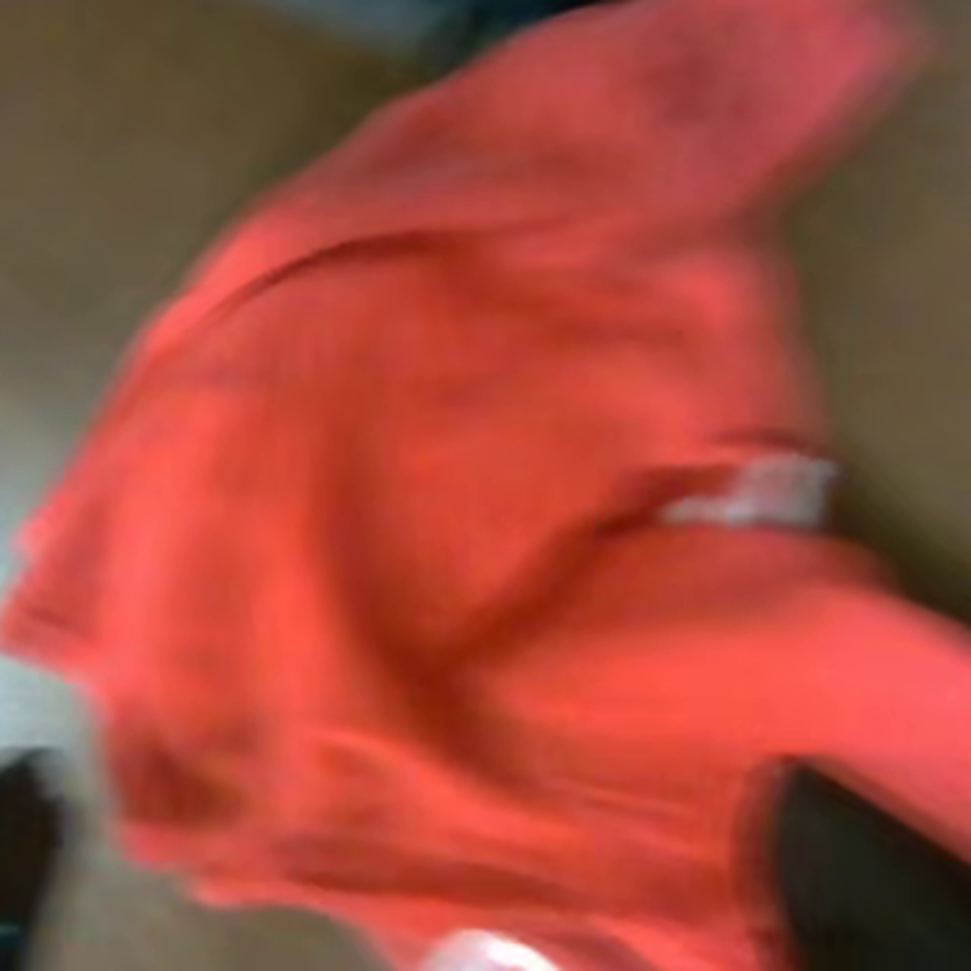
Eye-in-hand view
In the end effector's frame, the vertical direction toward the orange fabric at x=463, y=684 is down.
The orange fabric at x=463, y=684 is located 116 mm from the end effector's fingertips.
